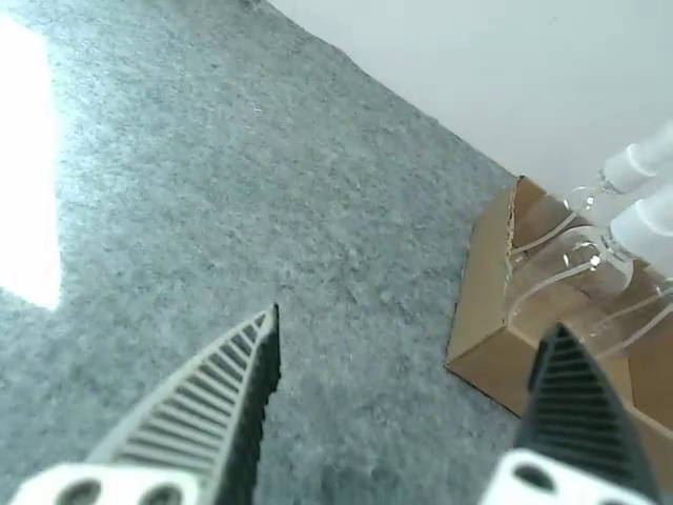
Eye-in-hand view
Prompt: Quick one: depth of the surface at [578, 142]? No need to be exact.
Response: The camera is 17 in from the surface at [578, 142].

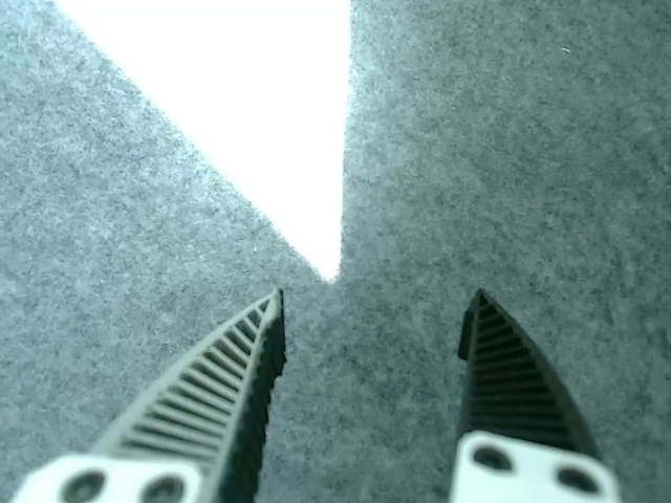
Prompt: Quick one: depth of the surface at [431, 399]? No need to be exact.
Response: The camera is 9 in from the surface at [431, 399].

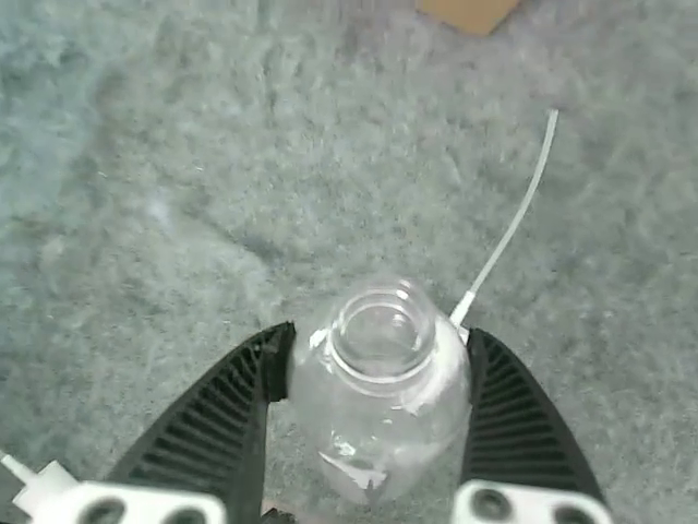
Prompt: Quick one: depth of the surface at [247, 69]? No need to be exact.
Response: The camera is 9 in from the surface at [247, 69].

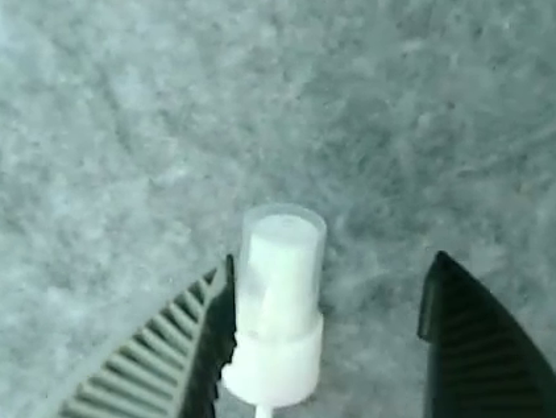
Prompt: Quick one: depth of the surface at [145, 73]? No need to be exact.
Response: The camera is 5 in from the surface at [145, 73].

